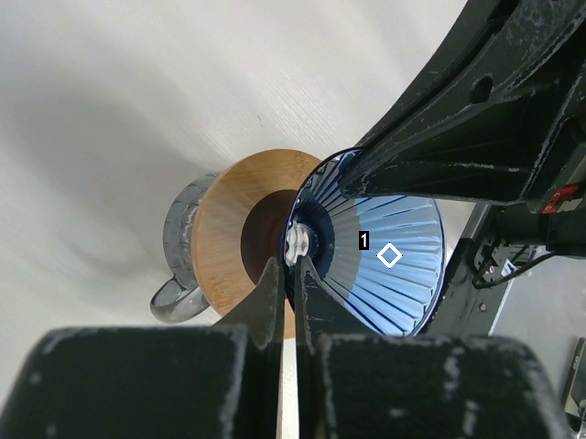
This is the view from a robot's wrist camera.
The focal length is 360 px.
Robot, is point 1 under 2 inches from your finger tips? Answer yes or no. No.
